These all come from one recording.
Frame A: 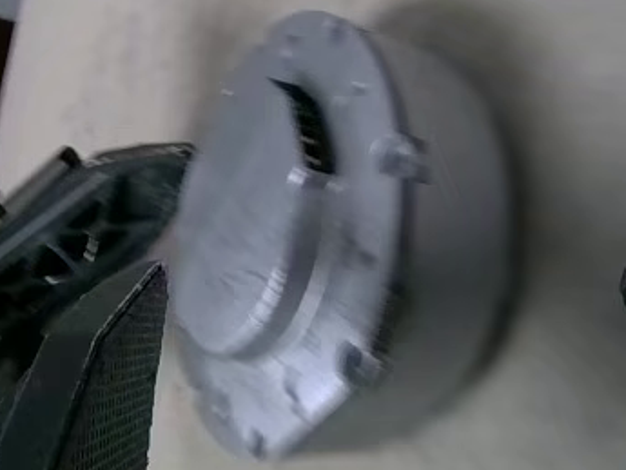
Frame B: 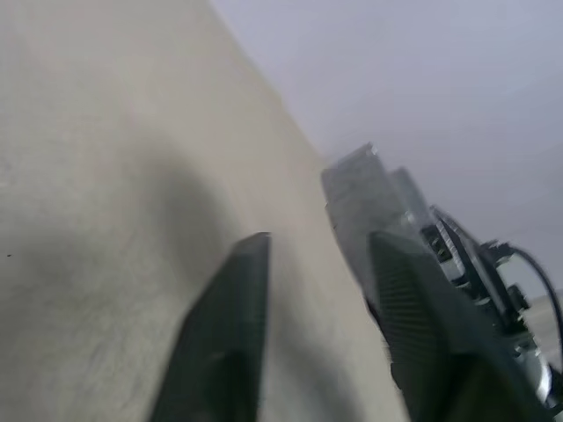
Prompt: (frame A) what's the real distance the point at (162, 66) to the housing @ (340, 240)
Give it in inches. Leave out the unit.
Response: 7.6

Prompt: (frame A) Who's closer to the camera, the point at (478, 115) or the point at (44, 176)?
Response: point at (478, 115)

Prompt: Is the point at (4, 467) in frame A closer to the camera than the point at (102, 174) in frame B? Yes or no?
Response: yes

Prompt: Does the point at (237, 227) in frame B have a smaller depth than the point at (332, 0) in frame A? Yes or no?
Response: no

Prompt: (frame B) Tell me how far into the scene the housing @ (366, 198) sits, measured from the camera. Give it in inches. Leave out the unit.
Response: 4.9

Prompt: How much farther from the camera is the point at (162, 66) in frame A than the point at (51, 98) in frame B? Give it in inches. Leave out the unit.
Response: 4.4

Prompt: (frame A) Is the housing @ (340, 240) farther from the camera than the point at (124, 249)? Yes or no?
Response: no

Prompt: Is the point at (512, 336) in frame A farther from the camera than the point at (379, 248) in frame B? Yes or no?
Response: yes

